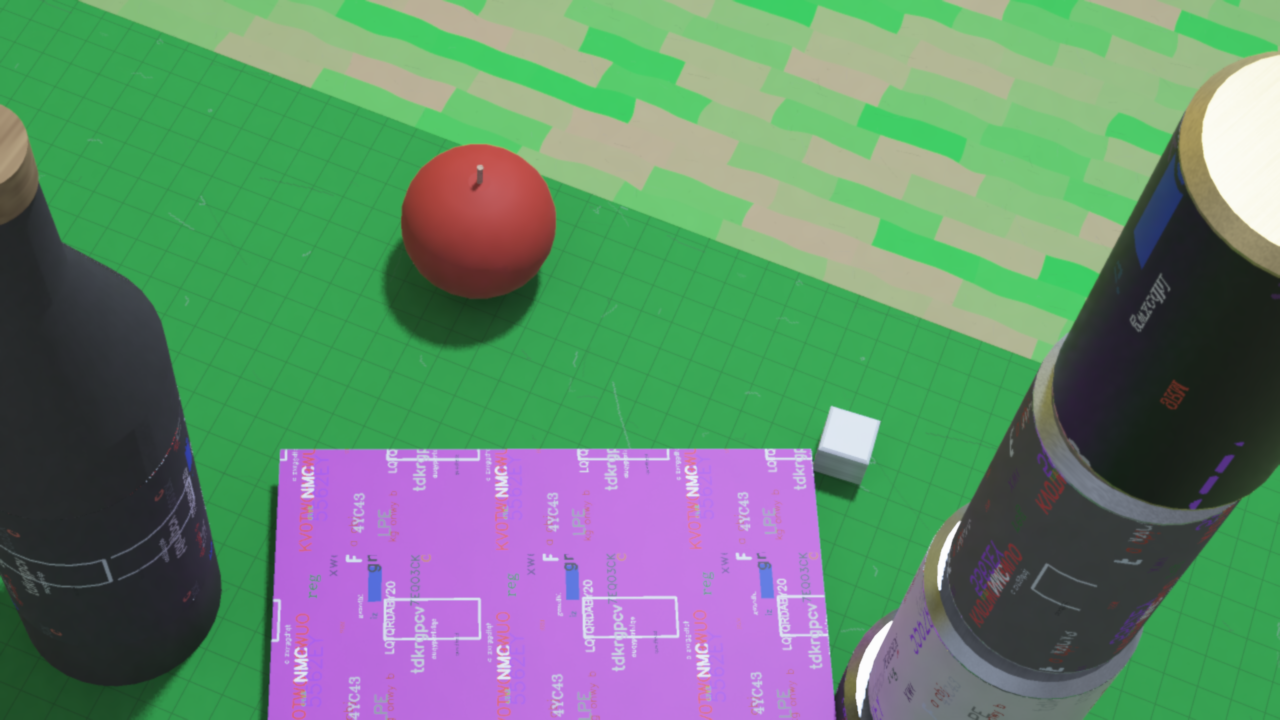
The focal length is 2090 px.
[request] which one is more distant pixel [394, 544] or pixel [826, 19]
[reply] pixel [826, 19]
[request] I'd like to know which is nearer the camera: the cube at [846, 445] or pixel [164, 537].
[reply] pixel [164, 537]
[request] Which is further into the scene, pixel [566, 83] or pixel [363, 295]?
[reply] pixel [566, 83]
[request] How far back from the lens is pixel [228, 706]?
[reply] 31.1 inches
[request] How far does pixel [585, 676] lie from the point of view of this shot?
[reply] 31.0 inches
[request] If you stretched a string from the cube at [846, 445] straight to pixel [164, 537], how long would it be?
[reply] 11.0 inches
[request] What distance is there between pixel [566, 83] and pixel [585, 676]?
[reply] 45.8 inches
